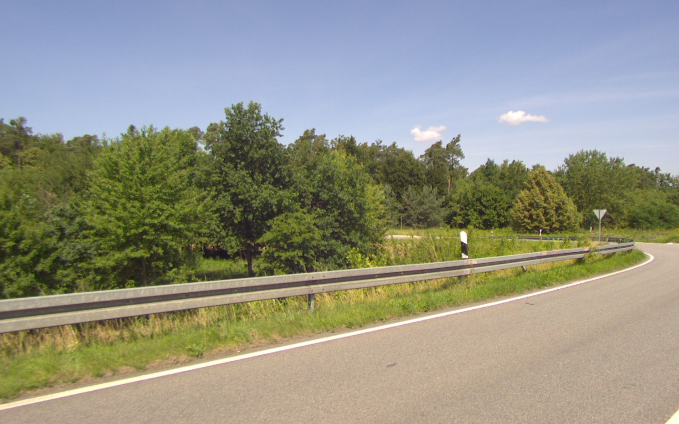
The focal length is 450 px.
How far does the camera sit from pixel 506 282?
9.86m

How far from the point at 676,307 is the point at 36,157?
4299cm

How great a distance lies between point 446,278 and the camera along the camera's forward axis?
9393 millimetres

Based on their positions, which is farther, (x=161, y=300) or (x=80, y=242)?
(x=161, y=300)

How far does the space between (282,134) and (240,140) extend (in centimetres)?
260

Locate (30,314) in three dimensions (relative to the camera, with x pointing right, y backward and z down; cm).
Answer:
(-1587, -2281, 507)

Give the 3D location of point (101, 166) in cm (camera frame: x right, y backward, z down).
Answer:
(-1063, -1997, -195)

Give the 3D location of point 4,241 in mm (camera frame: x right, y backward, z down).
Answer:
(-13177, -17460, 1117)

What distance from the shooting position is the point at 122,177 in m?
19.7

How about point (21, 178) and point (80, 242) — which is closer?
point (80, 242)

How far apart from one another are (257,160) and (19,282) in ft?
45.5

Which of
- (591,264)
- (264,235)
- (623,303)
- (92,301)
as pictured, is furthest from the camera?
(92,301)

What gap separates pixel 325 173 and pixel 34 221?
15204 mm

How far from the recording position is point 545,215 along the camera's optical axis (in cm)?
5574

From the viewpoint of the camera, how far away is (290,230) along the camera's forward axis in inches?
907

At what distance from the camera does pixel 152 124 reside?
73.8 feet

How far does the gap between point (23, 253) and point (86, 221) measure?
9.07ft

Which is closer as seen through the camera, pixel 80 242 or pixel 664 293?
pixel 664 293

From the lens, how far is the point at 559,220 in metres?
56.7

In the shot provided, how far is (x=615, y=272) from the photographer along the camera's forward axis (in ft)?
46.4

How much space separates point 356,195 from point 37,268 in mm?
17394

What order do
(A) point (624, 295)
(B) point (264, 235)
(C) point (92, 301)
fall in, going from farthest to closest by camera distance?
1. (C) point (92, 301)
2. (B) point (264, 235)
3. (A) point (624, 295)

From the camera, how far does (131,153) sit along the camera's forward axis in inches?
807
